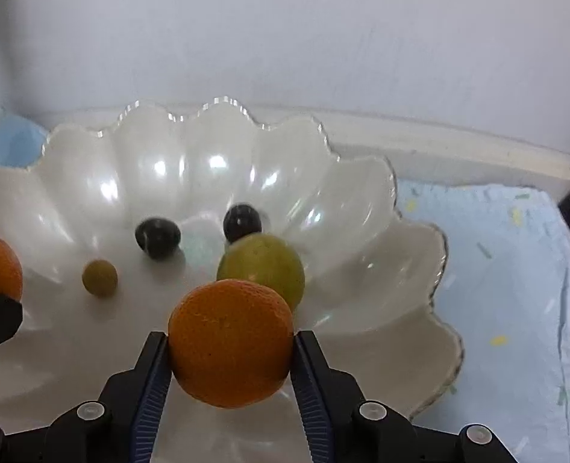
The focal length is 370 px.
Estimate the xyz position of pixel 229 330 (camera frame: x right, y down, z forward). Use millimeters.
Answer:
(-16, 30, 108)

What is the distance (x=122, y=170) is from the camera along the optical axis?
25.3 cm

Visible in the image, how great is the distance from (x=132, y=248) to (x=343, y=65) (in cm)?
20.0

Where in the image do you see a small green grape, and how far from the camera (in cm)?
(99,276), 20.0 cm

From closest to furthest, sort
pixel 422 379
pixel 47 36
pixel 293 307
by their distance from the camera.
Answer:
pixel 422 379 → pixel 293 307 → pixel 47 36

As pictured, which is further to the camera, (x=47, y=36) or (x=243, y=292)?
(x=47, y=36)

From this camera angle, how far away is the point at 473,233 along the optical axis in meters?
0.266

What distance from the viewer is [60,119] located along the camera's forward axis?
0.894 ft

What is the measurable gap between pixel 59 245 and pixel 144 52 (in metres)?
0.156

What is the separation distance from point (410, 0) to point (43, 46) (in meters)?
0.279

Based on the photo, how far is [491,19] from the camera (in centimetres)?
21.4

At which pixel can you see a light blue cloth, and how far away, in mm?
(509, 284), 239 mm

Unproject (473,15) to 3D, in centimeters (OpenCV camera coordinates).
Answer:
(14.5, -15.6, 21.4)

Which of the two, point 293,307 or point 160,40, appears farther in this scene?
point 160,40

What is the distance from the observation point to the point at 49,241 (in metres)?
0.220

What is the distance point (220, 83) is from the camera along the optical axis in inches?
10.37

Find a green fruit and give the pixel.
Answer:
(262, 272)

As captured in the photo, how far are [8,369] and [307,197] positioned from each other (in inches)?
8.38

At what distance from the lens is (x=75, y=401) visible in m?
0.159

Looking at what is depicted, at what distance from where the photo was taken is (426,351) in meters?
0.146
